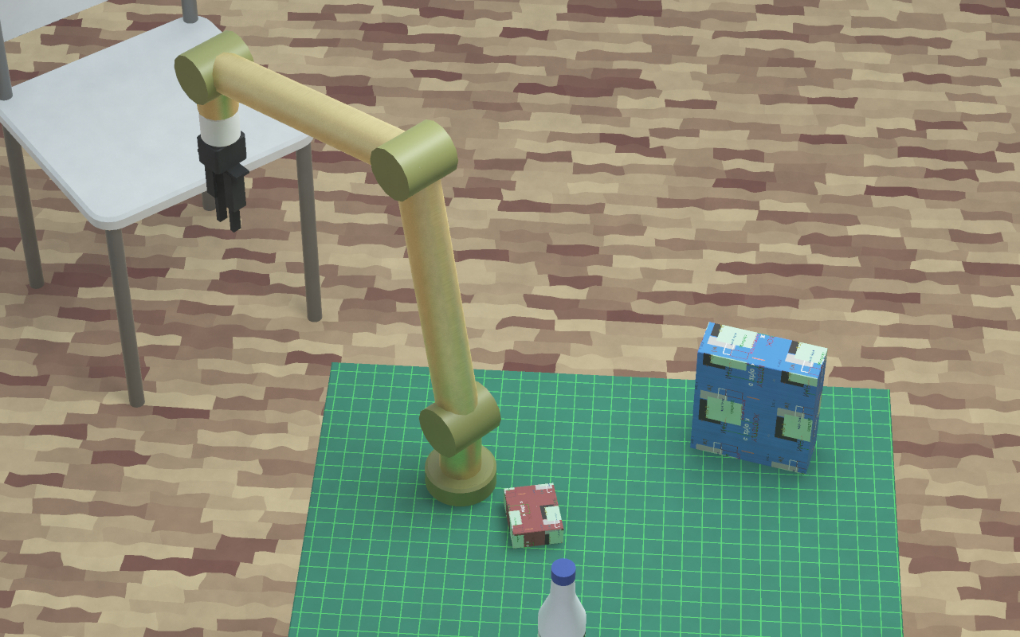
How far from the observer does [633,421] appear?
3.667 metres

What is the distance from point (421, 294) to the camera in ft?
10.984

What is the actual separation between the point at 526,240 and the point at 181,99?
77.9 centimetres

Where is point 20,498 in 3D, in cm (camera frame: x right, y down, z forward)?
(-85.3, 31.3, 452.8)

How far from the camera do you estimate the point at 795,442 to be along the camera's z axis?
3.557 meters

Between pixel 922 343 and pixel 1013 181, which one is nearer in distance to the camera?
pixel 922 343

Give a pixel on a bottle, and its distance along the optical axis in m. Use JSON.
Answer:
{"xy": [562, 604], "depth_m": 3.198}

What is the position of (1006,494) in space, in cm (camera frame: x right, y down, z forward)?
(86.8, 30.7, 454.3)

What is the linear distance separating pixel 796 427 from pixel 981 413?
1.233 m

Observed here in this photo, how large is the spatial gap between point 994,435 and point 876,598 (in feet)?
4.177

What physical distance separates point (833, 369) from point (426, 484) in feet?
4.574

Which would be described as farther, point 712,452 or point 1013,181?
point 1013,181

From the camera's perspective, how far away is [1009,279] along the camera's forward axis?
4.934m

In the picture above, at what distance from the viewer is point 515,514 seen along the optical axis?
3500 mm

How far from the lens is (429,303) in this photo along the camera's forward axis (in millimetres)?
3350

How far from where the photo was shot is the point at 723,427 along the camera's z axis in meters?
3.582

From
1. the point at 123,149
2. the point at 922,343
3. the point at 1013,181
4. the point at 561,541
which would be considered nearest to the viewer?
the point at 561,541

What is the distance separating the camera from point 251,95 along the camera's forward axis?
3.439 meters
